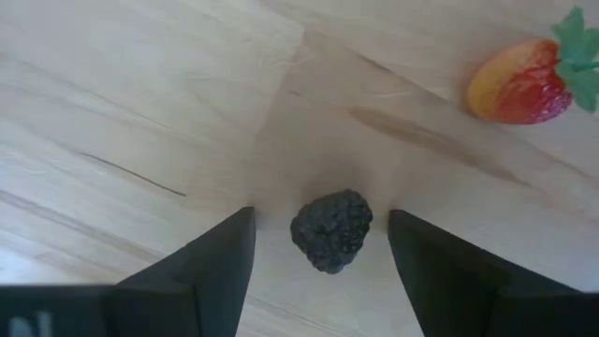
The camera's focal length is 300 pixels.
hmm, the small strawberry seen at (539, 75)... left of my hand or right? right
